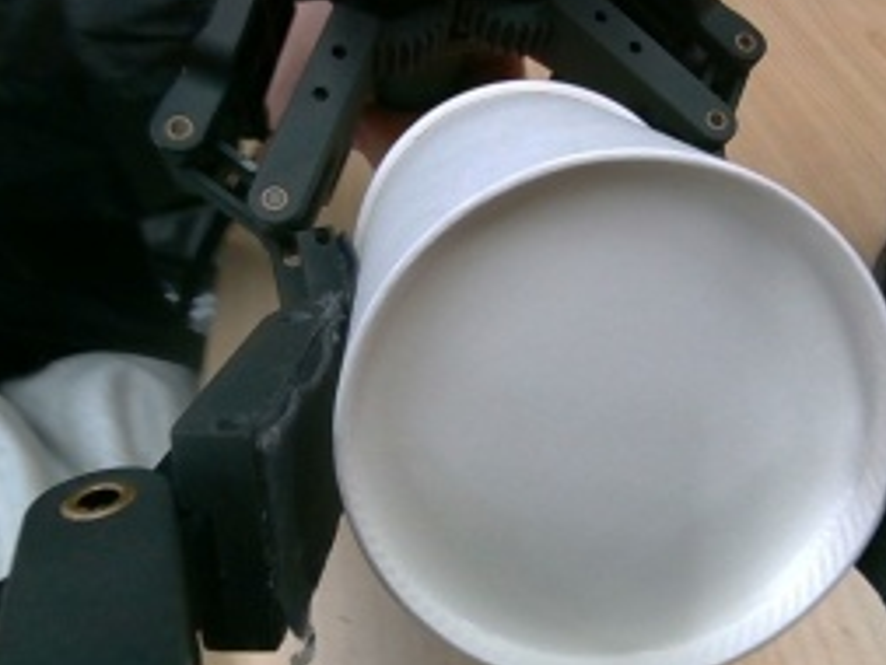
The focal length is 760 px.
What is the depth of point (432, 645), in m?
0.235
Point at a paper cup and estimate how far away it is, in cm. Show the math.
Position in the image: (625, 383)
Opposite edges: (474, 656), (721, 161)
Size in pixels = √((721 - 474)² + (656 - 161)²) = 553 px
True size ≈ 5.3 cm
Distance from the camera = focal length · true size / size in pixels = 760 · 5.3 / 553 = 7.3 cm
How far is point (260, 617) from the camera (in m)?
0.070
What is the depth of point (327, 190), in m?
0.157
